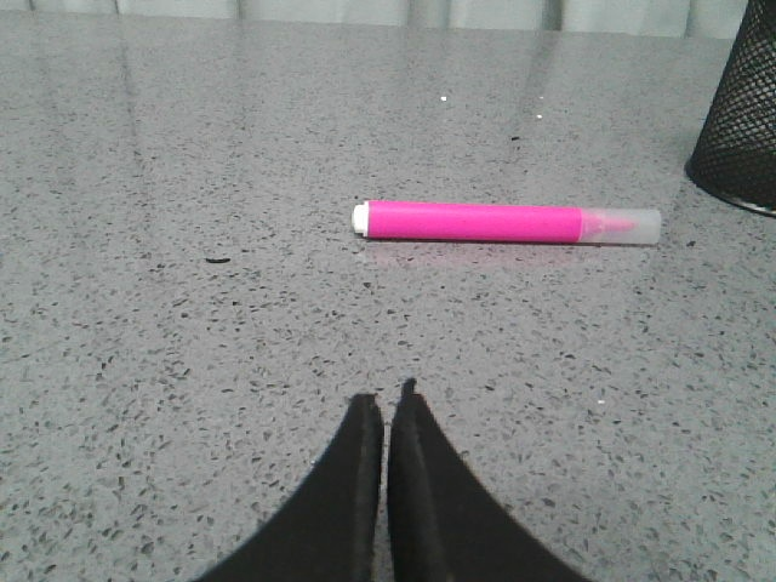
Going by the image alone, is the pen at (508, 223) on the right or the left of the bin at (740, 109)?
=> left
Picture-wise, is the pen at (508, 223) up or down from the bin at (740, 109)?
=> down
